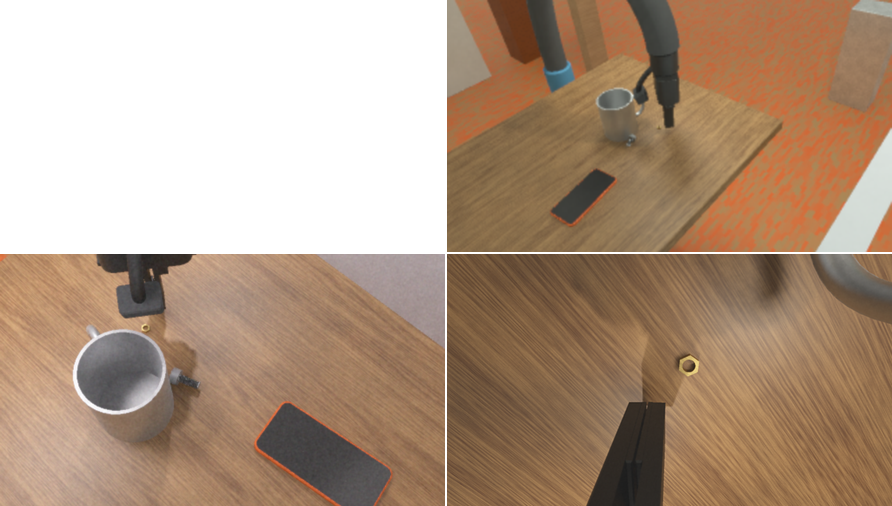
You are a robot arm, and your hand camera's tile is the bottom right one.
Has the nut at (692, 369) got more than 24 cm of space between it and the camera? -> no
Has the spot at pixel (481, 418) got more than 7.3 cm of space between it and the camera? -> yes
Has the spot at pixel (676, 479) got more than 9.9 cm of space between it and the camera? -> yes
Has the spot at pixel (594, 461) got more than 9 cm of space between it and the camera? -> yes
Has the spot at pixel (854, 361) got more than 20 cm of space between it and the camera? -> no
